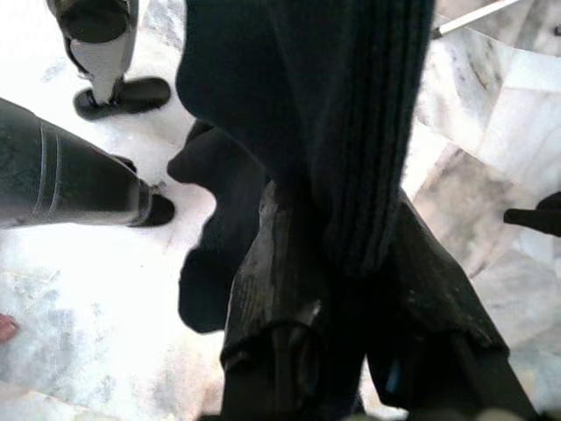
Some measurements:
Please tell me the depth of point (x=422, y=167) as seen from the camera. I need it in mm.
931mm
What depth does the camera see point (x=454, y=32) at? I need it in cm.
95.4cm
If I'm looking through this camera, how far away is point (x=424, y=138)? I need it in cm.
93.3cm
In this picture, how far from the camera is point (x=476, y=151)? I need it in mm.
971mm
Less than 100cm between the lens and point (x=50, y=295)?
yes
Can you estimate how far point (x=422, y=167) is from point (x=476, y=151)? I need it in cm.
18.0cm
